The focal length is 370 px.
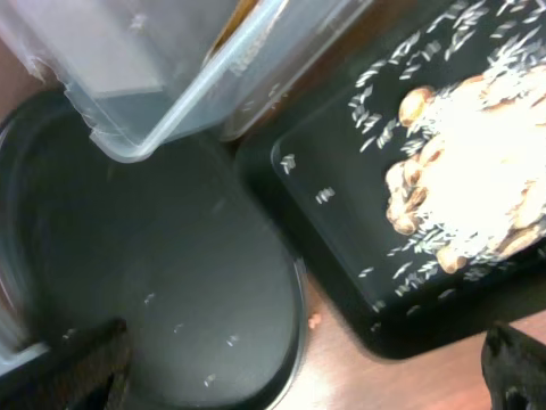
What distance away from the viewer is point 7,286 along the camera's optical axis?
43.8 cm

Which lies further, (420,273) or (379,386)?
(379,386)

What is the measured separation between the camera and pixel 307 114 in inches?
10.24

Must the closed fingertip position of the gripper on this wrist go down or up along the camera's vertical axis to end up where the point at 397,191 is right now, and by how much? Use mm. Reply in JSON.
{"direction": "up", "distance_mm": 44}

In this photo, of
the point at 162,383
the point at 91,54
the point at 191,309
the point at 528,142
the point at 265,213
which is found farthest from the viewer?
the point at 162,383

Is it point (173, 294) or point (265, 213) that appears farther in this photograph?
point (173, 294)

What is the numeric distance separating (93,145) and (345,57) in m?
0.238

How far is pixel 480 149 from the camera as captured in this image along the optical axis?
0.734 feet

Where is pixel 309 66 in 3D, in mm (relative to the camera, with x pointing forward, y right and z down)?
(249, 26, -94)

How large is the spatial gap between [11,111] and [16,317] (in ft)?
0.765

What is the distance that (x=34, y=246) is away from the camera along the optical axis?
1.396ft

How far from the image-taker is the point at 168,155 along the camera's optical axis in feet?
1.046

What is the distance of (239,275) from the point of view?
0.329 m

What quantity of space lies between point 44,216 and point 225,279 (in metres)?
0.212

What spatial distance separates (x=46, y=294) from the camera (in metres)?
0.444

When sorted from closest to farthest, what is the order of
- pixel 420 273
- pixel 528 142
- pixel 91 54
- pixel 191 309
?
pixel 528 142 < pixel 91 54 < pixel 420 273 < pixel 191 309

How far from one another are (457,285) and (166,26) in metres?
0.289

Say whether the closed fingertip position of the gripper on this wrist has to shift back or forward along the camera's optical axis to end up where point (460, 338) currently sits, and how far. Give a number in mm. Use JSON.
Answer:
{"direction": "forward", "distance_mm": 134}

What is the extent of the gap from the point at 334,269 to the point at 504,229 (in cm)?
12.2

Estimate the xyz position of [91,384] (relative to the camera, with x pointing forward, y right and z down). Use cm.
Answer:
(8.3, -3.9, 3.9)

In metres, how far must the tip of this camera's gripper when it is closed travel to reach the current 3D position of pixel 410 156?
0.184

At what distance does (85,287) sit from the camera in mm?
415

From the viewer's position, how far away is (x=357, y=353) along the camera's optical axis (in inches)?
12.23

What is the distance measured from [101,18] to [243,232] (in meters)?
0.187

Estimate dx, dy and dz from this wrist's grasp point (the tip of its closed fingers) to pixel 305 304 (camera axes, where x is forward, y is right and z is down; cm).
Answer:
(20.0, 1.8, 4.5)

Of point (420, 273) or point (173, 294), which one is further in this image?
point (173, 294)

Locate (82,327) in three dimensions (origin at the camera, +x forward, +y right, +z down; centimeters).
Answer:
(43.8, -21.5, 13.9)
